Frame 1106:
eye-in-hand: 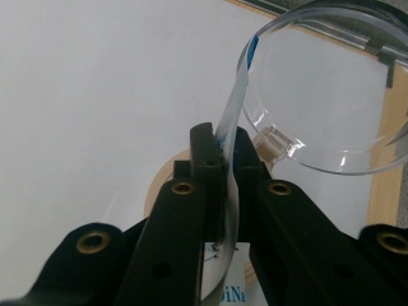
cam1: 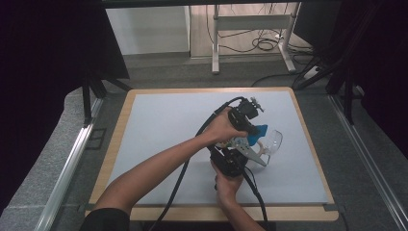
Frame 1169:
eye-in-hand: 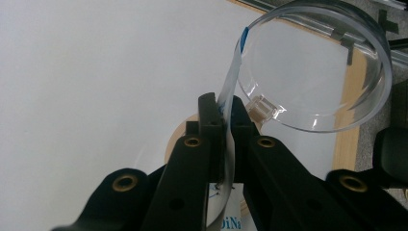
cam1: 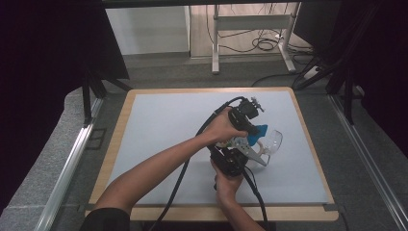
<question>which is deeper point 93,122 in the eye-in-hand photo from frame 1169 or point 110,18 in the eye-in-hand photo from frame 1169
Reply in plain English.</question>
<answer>Probably point 110,18 in the eye-in-hand photo from frame 1169.</answer>
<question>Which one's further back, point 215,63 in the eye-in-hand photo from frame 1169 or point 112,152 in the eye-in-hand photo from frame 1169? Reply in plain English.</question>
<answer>It would be point 215,63 in the eye-in-hand photo from frame 1169.</answer>
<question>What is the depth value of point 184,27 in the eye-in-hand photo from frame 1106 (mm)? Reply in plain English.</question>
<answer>295 millimeters, roughly.</answer>
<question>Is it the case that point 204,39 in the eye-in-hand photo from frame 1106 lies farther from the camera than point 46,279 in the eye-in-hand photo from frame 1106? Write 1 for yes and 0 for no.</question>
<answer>1</answer>
